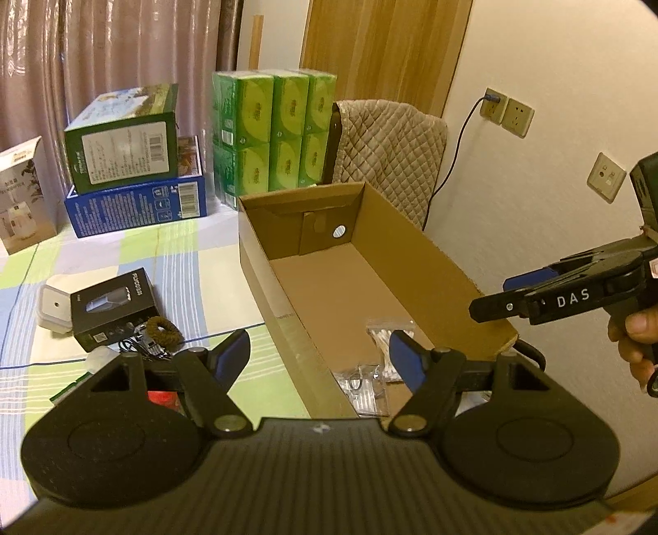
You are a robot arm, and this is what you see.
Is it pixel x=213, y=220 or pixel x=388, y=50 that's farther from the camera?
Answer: The farther one is pixel x=388, y=50.
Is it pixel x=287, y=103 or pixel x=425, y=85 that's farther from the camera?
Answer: The farther one is pixel x=425, y=85.
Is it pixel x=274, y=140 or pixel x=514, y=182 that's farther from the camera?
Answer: The farther one is pixel x=514, y=182.
